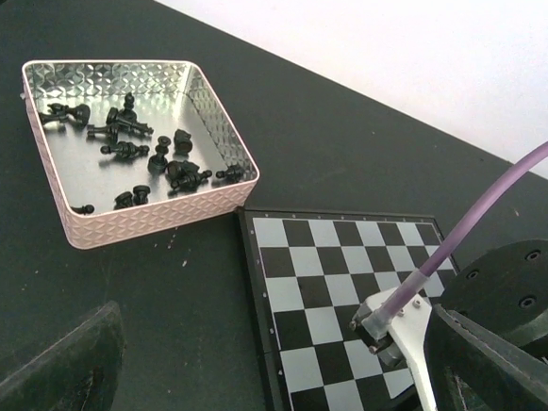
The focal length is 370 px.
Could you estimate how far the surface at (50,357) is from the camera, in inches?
approx. 2.6in
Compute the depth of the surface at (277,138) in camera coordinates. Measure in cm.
approx. 47.7cm
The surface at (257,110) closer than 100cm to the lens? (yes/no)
yes
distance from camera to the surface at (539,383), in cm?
approx. 5.8cm
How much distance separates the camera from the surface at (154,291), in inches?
approx. 12.0in
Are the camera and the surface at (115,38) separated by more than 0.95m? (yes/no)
no
